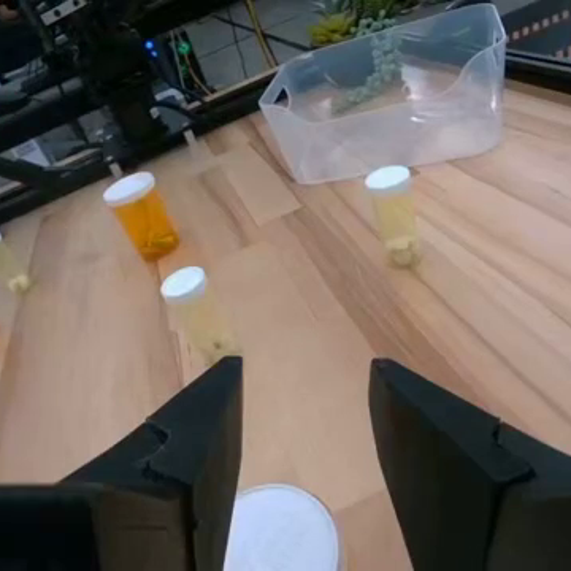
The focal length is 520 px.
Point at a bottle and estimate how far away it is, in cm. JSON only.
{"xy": [389, 181], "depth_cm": 29.9}
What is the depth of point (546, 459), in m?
0.063
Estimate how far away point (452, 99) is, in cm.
38.5
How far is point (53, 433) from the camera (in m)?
0.318
